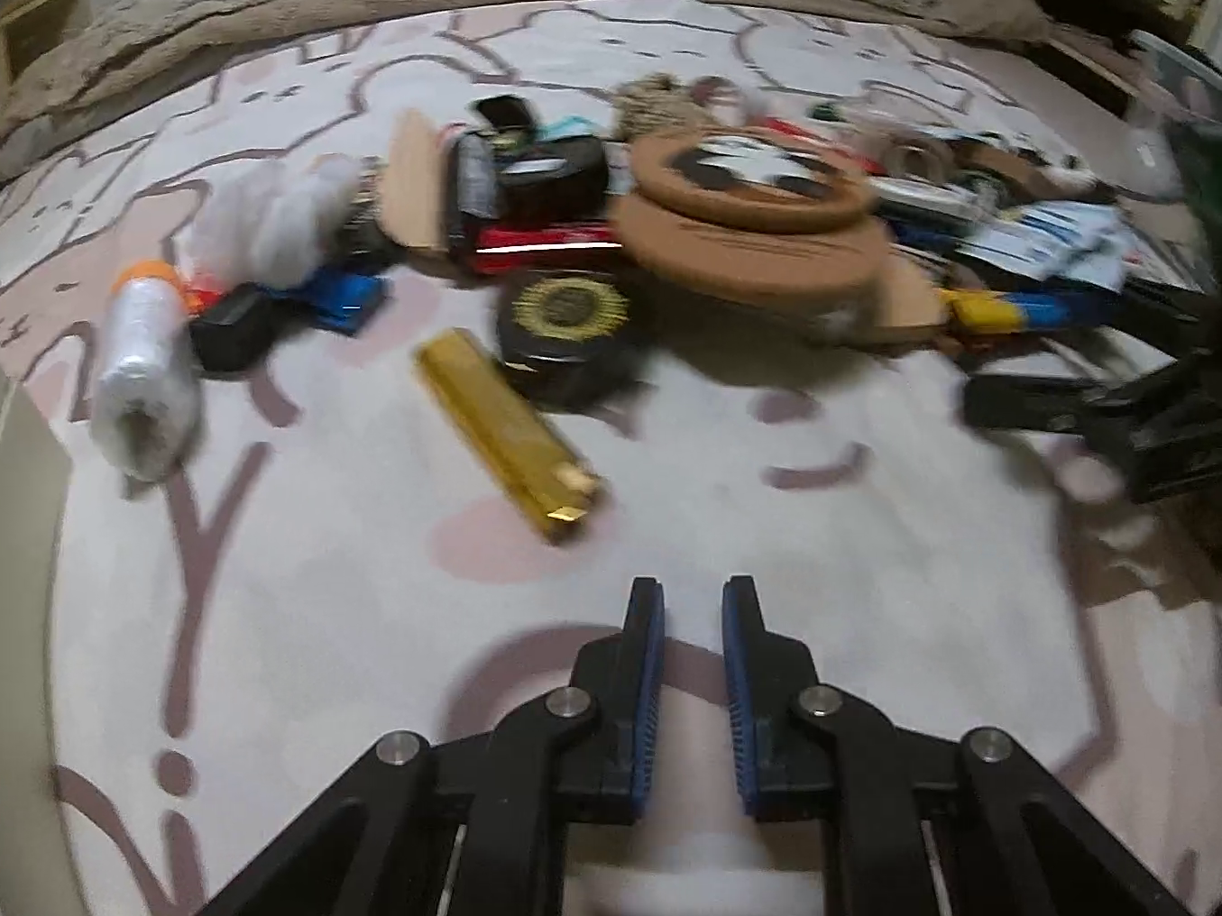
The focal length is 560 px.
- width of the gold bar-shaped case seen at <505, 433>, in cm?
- 2 centimetres
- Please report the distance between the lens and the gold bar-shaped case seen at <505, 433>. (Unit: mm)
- 142 millimetres
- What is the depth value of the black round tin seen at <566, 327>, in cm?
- 16 centimetres
